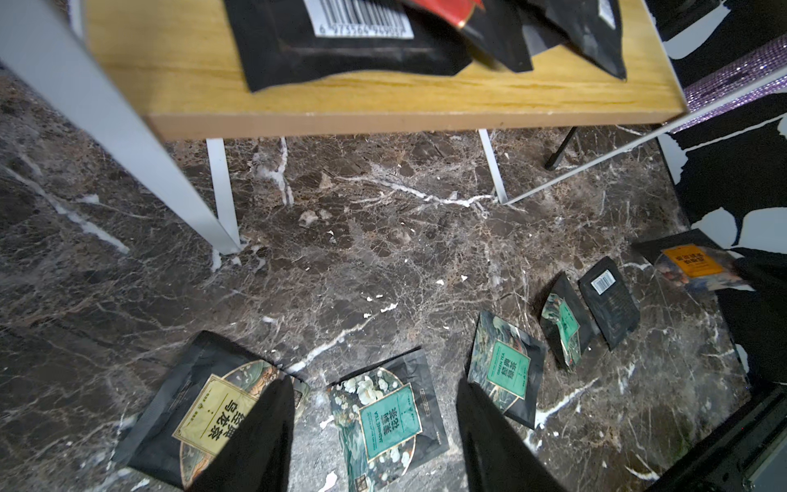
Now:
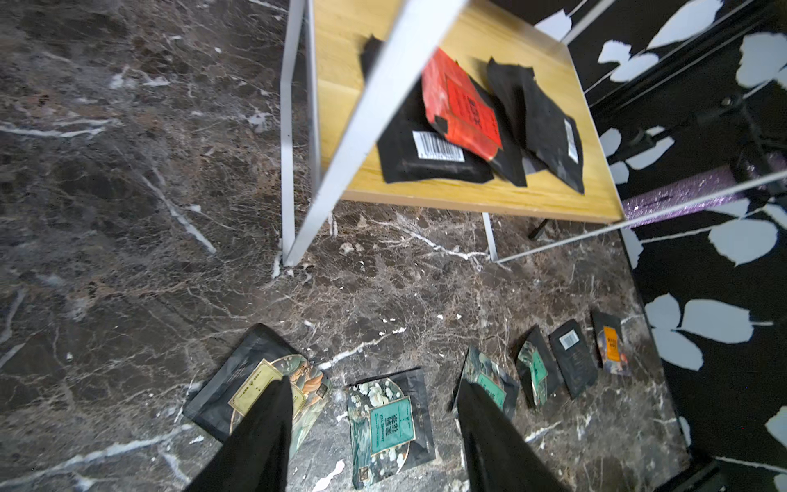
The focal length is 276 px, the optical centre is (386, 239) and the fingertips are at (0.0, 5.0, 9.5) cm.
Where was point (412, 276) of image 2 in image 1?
[399, 239]
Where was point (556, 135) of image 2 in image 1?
out of view
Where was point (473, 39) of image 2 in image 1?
out of view
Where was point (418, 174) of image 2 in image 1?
[319, 68]
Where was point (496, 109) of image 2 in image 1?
out of view
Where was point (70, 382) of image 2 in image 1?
out of view
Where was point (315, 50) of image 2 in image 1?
out of view
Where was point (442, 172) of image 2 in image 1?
[370, 62]
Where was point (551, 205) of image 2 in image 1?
[576, 102]
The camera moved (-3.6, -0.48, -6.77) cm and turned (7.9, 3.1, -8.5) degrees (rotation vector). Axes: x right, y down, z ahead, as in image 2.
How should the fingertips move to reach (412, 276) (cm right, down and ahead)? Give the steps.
Match in image 1: (399, 239)
Lens distortion: small
With the camera's turn undone = (399, 239) rotated by (-7.9, -3.1, 8.5) degrees = (381, 278)
Parallax in x = 381 - 412 = -31 px
Pixels from centre = 381 - 386 = -5 px
Depth = (focal length * move right - pixels from centre * move ahead) / parallax = (276 * (-3.6) - (-5) * (-6.77)) / (-31) = (-993.6 - 33.85) / (-31) = -1027.45 / (-31) = 33.1 cm
Right of the camera ≈ 3.1 cm
Down from the camera ≈ 4.2 cm
Offset = (right, down, depth) - fingertips = (3.1, 4.2, 33.1) - (0.0, 5.0, 9.5) = (3.1, -0.8, 23.6) cm
If I closed now, would that point be between the fingertips? no
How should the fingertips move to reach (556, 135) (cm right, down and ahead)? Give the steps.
Match in image 1: out of view, so can't triangulate
Estimated depth ≈ 21.5 cm
Right of the camera ≈ 13.3 cm
Down from the camera ≈ -7.5 cm
Offset = (right, down, depth) - fingertips = (13.3, -7.5, 21.5) - (0.0, 5.0, 9.5) = (13.3, -12.5, 12.0) cm
If I closed now, would that point be between the fingertips? no
